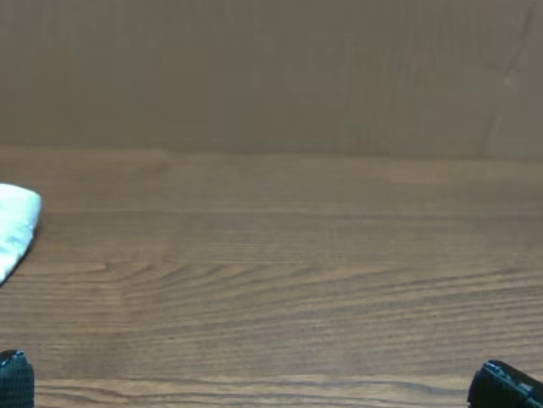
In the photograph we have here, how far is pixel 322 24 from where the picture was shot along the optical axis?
54.7 centimetres

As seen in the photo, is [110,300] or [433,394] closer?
[433,394]

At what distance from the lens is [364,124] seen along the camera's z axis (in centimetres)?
61.7

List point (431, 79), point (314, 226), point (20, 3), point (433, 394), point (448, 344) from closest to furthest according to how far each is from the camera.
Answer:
point (433, 394)
point (448, 344)
point (314, 226)
point (20, 3)
point (431, 79)

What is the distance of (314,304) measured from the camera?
36.6 cm

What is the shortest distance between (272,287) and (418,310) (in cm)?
11.7

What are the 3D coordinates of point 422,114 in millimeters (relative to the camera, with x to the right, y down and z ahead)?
(198, -117, 617)

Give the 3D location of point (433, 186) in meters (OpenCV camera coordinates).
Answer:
(0.197, -0.021, 0.569)

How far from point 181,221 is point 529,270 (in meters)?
0.329

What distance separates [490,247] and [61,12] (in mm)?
520

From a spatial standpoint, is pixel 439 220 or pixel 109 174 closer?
pixel 439 220

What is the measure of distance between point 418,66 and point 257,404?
18.21 inches

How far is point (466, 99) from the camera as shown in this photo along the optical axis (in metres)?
0.612

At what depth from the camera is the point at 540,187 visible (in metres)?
0.586

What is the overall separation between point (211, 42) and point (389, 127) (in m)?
0.256

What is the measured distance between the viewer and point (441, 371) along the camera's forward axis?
317 millimetres

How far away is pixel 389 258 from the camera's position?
1.403ft

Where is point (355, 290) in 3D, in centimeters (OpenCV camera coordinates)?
(7.0, 7.2, 38.6)

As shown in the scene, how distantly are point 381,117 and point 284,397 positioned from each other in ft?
1.389

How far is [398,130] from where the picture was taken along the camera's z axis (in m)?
0.626

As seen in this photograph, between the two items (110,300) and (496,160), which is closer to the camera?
(110,300)

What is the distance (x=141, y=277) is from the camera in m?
0.378

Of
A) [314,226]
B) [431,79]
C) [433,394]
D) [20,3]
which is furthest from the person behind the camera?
[431,79]
